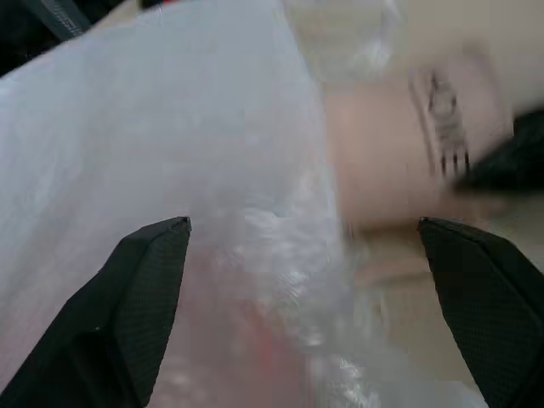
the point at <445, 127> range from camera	0.142m.
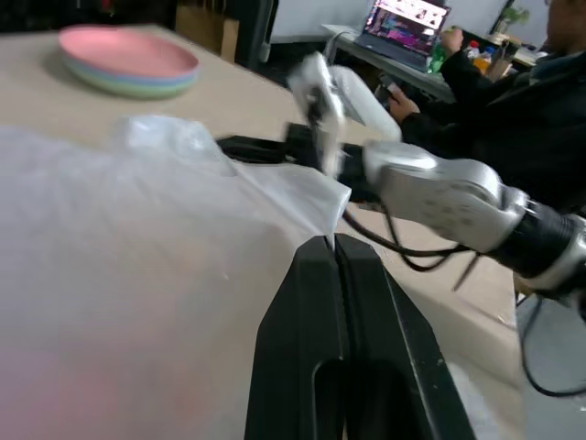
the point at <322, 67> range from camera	0.252m.
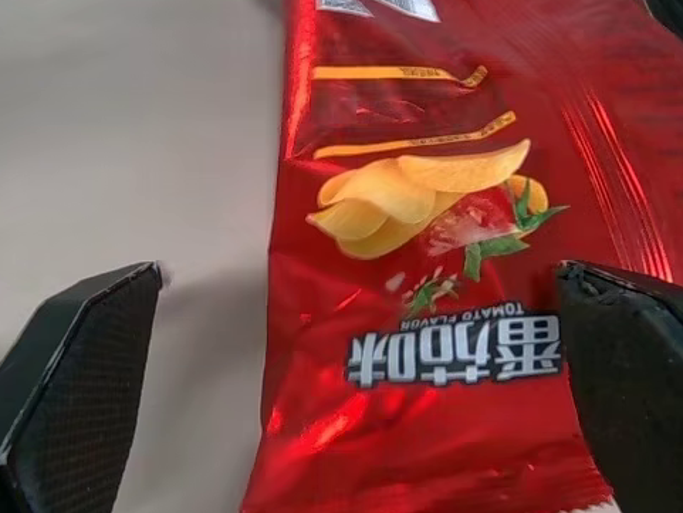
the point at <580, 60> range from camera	0.149m.
